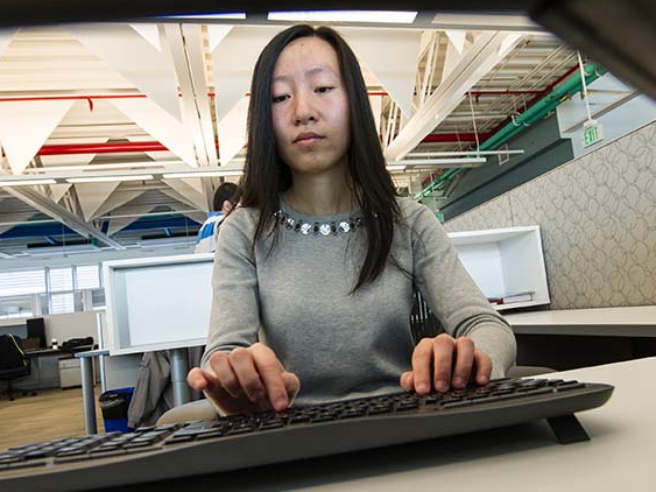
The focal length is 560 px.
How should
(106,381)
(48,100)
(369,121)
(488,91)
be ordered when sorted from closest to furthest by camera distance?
1. (369,121)
2. (106,381)
3. (48,100)
4. (488,91)

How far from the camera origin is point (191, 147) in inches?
224

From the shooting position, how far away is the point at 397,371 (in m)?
0.90

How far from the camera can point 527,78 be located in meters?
7.02

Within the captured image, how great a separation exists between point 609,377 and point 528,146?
25.6 ft

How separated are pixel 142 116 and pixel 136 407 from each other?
3.32 metres

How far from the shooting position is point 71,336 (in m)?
9.04

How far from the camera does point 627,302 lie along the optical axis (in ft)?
7.37

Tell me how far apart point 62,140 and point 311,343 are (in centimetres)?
699

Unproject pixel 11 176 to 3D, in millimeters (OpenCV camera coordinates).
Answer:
(-3255, -716, 5467)

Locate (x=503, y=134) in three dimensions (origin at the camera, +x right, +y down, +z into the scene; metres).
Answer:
(2.48, -1.58, 8.28)

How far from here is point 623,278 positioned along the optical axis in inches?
88.7

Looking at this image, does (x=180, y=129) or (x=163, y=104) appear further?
(x=180, y=129)

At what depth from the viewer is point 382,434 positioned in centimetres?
39

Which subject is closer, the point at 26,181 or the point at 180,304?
the point at 180,304

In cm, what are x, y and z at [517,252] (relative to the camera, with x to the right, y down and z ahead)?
(94, 3, 289)

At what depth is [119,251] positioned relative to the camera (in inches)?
501

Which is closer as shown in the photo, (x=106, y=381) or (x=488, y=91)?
(x=106, y=381)

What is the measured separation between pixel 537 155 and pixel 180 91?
5.18m

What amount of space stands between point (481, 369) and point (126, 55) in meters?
4.04

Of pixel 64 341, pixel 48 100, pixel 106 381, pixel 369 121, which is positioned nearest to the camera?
pixel 369 121

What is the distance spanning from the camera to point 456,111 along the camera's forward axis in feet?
26.0

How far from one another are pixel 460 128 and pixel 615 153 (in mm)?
6635
